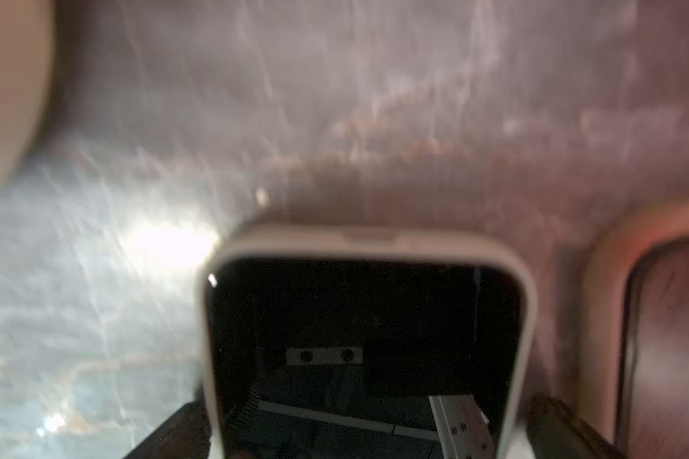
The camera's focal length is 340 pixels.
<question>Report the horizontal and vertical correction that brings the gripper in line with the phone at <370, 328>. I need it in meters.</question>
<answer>0.000 meters to the right, then 0.032 meters up</answer>
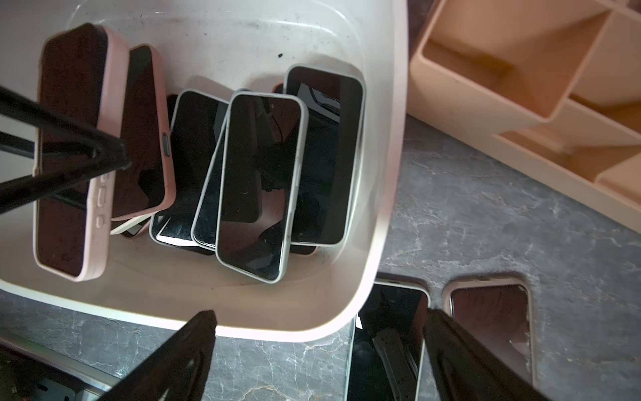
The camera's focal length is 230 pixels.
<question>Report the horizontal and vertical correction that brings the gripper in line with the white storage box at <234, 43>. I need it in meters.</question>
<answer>0.087 meters to the left, then 0.118 meters up</answer>
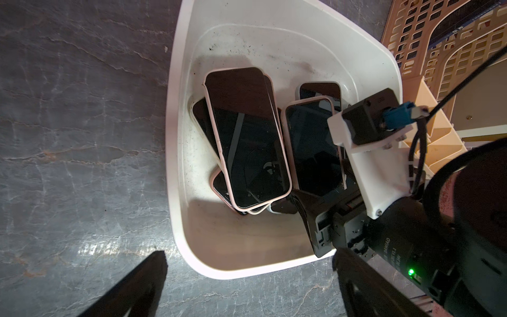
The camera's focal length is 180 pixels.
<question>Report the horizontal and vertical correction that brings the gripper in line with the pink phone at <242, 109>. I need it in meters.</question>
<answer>0.011 meters to the left, then 0.042 meters up</answer>
